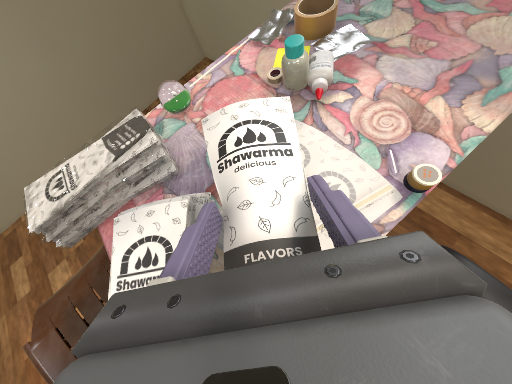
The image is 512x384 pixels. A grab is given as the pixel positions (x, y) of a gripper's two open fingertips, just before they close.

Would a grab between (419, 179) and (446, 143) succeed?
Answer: No

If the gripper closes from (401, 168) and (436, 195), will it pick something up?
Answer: Yes

